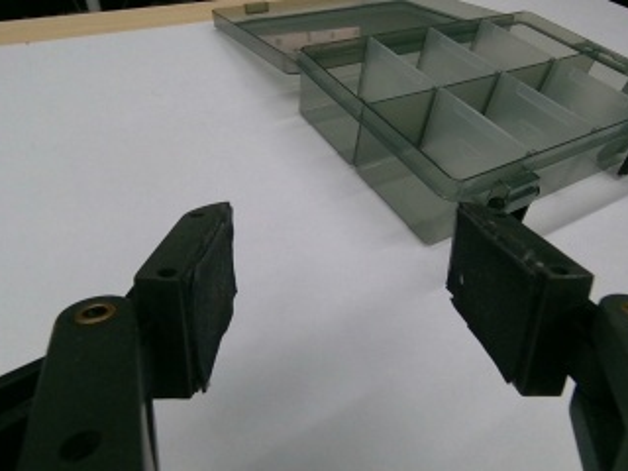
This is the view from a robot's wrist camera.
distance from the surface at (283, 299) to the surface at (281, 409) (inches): 1.8
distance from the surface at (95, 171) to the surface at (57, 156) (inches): 1.0
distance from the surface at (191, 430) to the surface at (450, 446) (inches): 3.4
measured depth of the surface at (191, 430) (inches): 5.4
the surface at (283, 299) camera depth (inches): 6.9
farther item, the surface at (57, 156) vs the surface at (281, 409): surface at (57, 156)
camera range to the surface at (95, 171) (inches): 8.6
